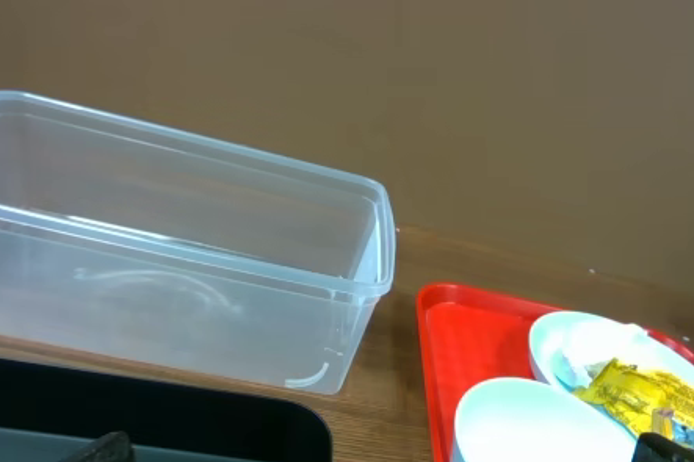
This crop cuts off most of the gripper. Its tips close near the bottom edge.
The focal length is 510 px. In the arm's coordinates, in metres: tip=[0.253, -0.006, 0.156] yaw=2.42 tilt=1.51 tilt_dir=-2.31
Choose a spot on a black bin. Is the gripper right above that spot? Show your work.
Black bin: at (199, 451)
Going straight down, the gripper lands: below the picture
Error right in the picture ≈ -0.059 m
Error up in the picture ≈ 0.126 m
Picture right, in the arm's axes = (cos(yaw), sin(yaw)) = (cos(2.42), sin(2.42)) = (-0.751, 0.661)
Picture up, in the arm's axes = (-sin(yaw), cos(yaw)) = (-0.661, -0.751)
Move = error right · picture right + error up · picture up = -0.059 · (-0.751, 0.661) + 0.126 · (-0.661, -0.751) = (-0.039, -0.134) m
New position = tip + move = (0.253, -0.006) + (-0.039, -0.134) = (0.214, -0.140) m
Distance to move = √((-0.039)² + (-0.134)²) = 0.140 m
Lined up (within 0.02 m)? 0.140 ≥ 0.02, so no
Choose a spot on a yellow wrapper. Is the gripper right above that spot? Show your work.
Yellow wrapper: at (663, 400)
Going straight down, the gripper lands: below the picture
Error right in the picture ≈ 0.239 m
Error up in the picture ≈ 0.204 m
Picture right, in the arm's axes = (cos(yaw), sin(yaw)) = (cos(2.42), sin(2.42)) = (-0.751, 0.661)
Picture up, in the arm's axes = (-sin(yaw), cos(yaw)) = (-0.661, -0.751)
Move = error right · picture right + error up · picture up = 0.239 · (-0.751, 0.661) + 0.204 · (-0.661, -0.751) = (-0.314, 0.005) m
New position = tip + move = (0.253, -0.006) + (-0.314, 0.005) = (-0.061, -0.001) m
Distance to move = √((-0.314)² + 0.005²) = 0.314 m
Lined up (within 0.02 m)? 0.314 ≥ 0.02, so no
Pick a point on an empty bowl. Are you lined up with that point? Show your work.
Empty bowl: at (544, 451)
Going straight down, the gripper lands: below the picture
Error right in the picture ≈ 0.149 m
Error up in the picture ≈ 0.163 m
Picture right, in the arm's axes = (cos(yaw), sin(yaw)) = (cos(2.42), sin(2.42)) = (-0.751, 0.661)
Picture up, in the arm's axes = (-sin(yaw), cos(yaw)) = (-0.661, -0.751)
Move = error right · picture right + error up · picture up = 0.149 · (-0.751, 0.661) + 0.163 · (-0.661, -0.751) = (-0.220, -0.024) m
New position = tip + move = (0.253, -0.006) + (-0.220, -0.024) = (0.033, -0.030) m
Distance to move = √((-0.220)² + (-0.024)²) = 0.221 m
Lined up (within 0.02 m)? 0.221 ≥ 0.02, so no
